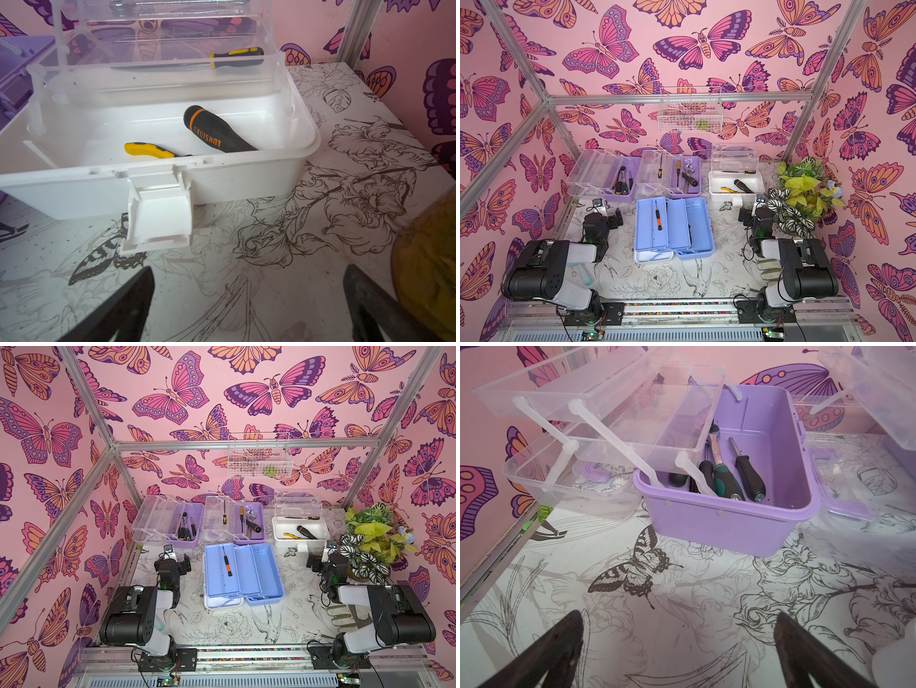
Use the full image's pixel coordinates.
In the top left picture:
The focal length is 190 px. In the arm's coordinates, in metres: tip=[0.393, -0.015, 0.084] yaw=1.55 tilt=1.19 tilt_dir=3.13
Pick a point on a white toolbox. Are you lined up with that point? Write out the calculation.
White toolbox: pixel (245, 177)
Going straight down, the gripper lands at: (249, 305)
Error right in the image: about -0.005 m
Error up in the image: about 0.078 m
Image right, in the arm's axes = (cos(yaw), sin(yaw)) = (cos(1.55), sin(1.55)) = (0.021, 1.000)
Image up, in the arm's axes = (-sin(yaw), cos(yaw)) = (-1.000, 0.021)
Move = error right * image right + error up * image up = -0.005 * (0.021, 1.000) + 0.078 * (-1.000, 0.021) = (-0.078, -0.003) m
Goal = tip + move = (0.393, -0.015) + (-0.078, -0.003) = (0.315, -0.018) m
Length of the move = sqrt((-0.078)^2 + (-0.003)^2) = 0.078 m
Lined up (within 0.02 m)? 0.078 >= 0.02, so no
